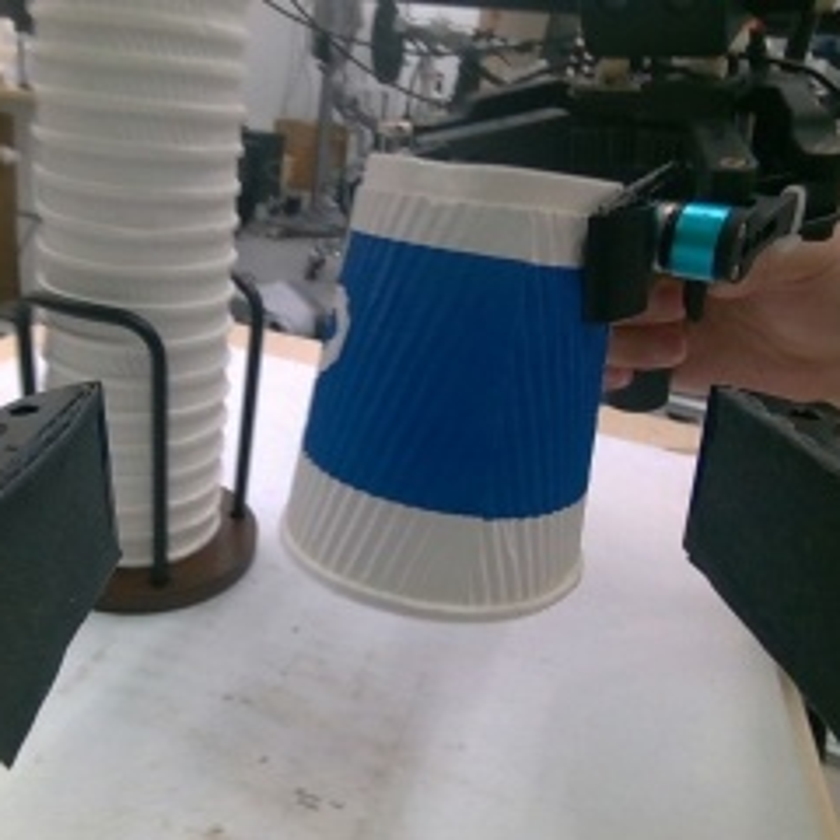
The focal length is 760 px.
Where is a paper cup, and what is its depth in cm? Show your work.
Location: (432, 519)
Edges: (424, 612), (476, 167)
Size in the image = sqrt((476 - 424)^2 + (612 - 167)^2) = 448 px
Real size: about 8.9 cm
Depth = focal length * real size / size in the image = 760 * 8.9 / 448 = 15.1 cm
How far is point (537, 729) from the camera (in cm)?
28.4
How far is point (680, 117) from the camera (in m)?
0.199
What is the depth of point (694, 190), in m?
0.171
